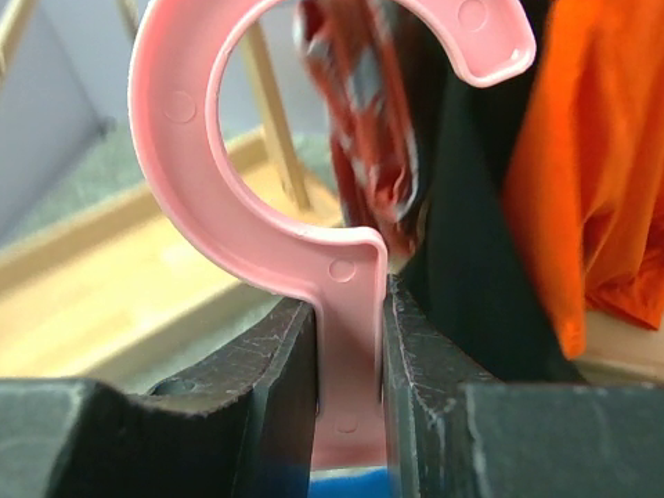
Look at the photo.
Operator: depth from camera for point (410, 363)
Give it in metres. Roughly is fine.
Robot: 0.09 m
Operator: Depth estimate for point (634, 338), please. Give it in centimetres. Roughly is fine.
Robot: 53 cm
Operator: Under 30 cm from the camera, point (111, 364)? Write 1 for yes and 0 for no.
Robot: 0
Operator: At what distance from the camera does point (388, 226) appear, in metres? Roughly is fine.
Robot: 0.54 m
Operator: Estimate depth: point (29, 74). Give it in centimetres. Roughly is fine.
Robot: 84 cm
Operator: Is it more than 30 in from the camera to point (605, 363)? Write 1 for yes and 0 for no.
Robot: 0
